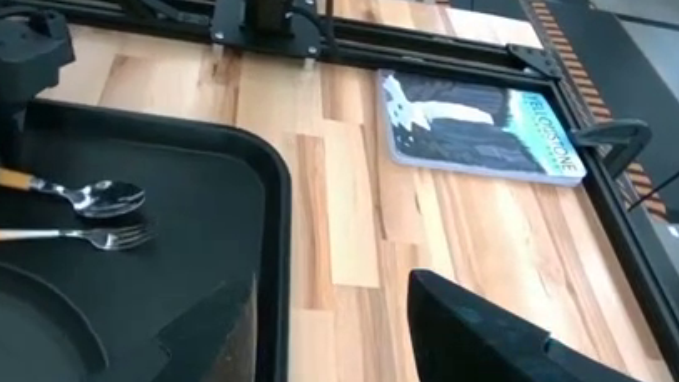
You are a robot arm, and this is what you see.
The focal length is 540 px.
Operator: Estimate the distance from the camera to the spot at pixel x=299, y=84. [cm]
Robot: 60.9
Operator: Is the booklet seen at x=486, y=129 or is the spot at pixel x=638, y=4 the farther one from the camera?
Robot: spot at pixel x=638, y=4
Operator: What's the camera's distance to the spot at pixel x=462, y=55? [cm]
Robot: 71.4
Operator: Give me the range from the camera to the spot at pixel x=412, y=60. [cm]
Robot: 66.6
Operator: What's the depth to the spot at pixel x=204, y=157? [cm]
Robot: 50.5
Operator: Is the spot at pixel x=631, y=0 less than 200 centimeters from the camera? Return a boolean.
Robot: False
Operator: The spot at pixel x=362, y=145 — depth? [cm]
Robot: 56.8
